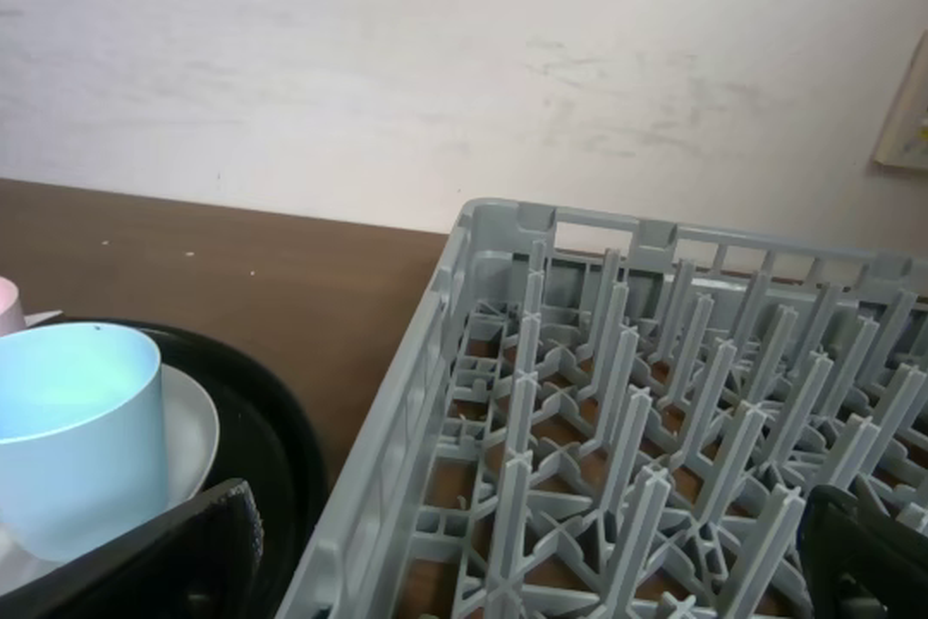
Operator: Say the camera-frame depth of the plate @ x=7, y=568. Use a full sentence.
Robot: The distance from the camera to the plate @ x=7, y=568 is 23.9 centimeters.
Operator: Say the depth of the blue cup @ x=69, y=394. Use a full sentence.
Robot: The distance from the camera to the blue cup @ x=69, y=394 is 25.5 centimeters.
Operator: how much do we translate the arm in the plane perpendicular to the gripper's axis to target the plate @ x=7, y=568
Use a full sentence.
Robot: Relative to where the gripper currently aims, the plate @ x=7, y=568 lies 22.2 centimeters to the left and 13.0 centimeters down.
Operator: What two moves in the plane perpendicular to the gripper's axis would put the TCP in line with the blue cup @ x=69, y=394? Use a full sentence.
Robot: In gripper coordinates, pointing the fingers straight at the blue cup @ x=69, y=394 calls for a shift of 21.0 centimeters to the left and 7.1 centimeters down.
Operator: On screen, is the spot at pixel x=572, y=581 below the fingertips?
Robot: Yes.
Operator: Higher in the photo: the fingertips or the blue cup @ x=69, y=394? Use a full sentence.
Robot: In the photo, the blue cup @ x=69, y=394 appears higher than the fingertips.
